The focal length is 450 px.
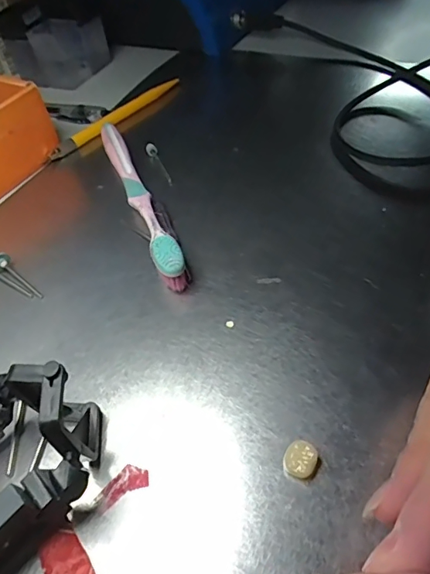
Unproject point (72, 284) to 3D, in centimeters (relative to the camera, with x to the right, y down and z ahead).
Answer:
(-7.8, -0.1, 24.6)

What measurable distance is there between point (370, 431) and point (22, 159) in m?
0.286

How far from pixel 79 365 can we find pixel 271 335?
0.089 m

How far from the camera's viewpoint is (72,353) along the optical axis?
0.701 ft

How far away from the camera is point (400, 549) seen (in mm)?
102

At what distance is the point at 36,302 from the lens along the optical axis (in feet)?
0.786

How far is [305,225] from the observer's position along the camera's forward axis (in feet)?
0.824

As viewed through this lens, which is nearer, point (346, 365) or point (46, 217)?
point (346, 365)

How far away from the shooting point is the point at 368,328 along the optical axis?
0.202 meters

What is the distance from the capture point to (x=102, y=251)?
258mm

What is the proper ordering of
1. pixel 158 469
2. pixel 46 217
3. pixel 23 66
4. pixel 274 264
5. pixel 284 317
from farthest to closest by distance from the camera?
pixel 23 66, pixel 46 217, pixel 274 264, pixel 284 317, pixel 158 469

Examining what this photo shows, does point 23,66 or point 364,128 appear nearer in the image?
point 364,128

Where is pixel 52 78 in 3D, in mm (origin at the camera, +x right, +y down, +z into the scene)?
(-153, -196, 424)

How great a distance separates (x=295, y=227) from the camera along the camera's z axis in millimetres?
251

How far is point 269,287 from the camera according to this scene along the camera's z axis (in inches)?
8.82

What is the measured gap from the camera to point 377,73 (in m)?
0.364

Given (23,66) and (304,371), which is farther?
(23,66)

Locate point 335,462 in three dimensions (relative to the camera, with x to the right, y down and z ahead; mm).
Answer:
(44, 64, 166)

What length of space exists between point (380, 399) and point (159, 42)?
433mm

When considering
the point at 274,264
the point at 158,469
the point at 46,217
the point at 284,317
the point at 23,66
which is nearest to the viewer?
the point at 158,469

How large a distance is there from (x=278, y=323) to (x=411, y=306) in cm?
6.2

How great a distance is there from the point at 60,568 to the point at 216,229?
17.4 cm
